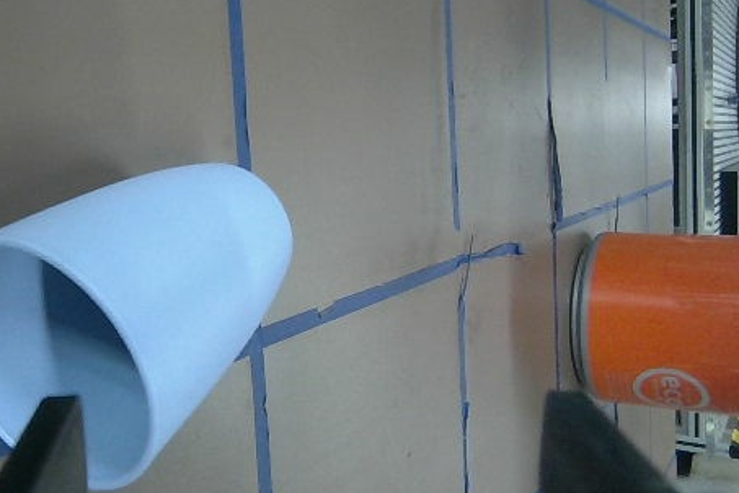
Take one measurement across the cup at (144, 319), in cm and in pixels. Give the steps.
True span ≈ 7.1 cm
Endpoints: (22, 220), (217, 379)
Span in the image = sqrt((217 - 22)^2 + (379 - 220)^2) = 252 px
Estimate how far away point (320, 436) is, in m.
0.401
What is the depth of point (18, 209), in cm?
25.2
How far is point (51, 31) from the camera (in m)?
0.262
